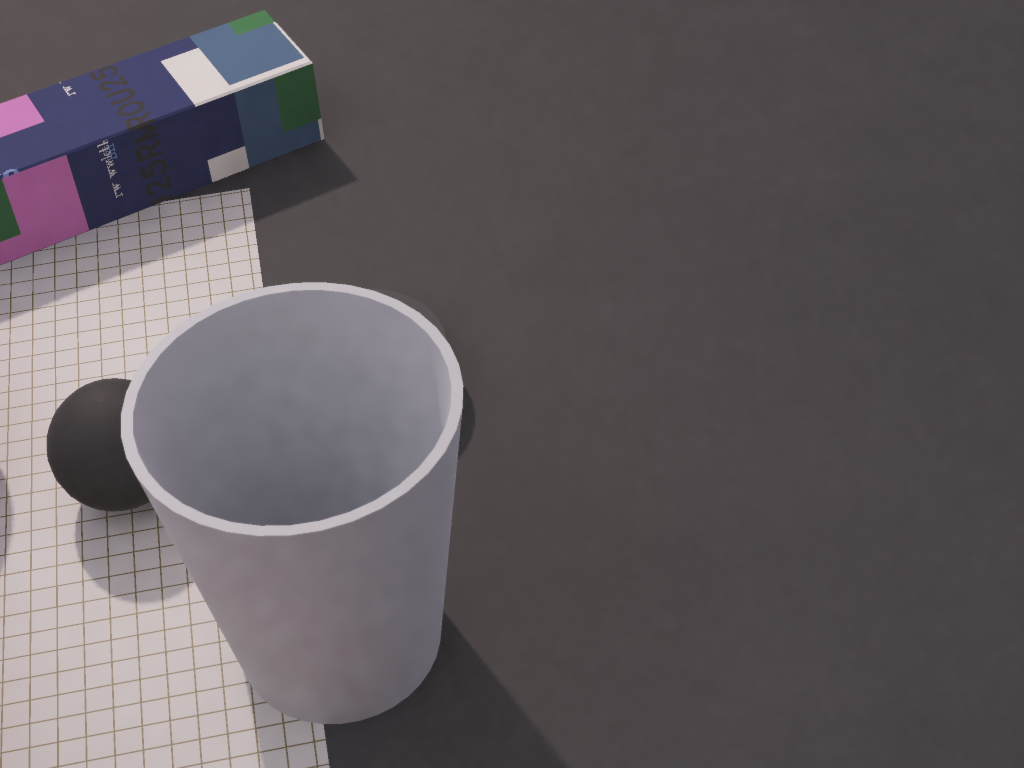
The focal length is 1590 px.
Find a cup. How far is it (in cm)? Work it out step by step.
Pixel: (300, 450)
Edges: (231, 298), (432, 664)
Span in the image = √((432 − 231)² + (664 − 298)²) = 418 px
True span ≈ 12.3 cm
Distance from the camera = focal length × true span ÷ span in the image = 1590 × 12.3 ÷ 418 = 46.8 cm
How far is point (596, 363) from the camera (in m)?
0.557
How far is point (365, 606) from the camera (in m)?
0.411
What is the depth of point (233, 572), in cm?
39.4
